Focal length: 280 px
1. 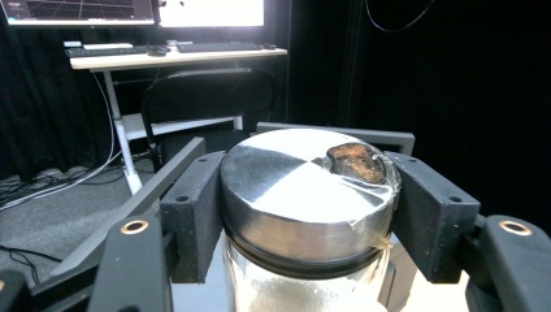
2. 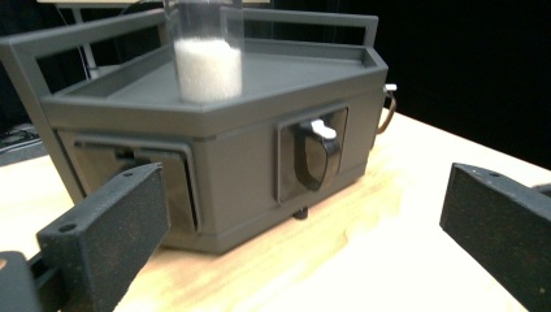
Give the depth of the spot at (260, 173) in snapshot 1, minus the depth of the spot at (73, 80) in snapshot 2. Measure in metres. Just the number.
-1.74
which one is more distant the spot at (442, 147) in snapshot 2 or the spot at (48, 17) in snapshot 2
spot at (48, 17) in snapshot 2
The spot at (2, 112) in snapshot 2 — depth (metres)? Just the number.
1.73
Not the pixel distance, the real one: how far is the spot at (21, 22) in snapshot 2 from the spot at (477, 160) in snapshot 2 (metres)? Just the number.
2.23
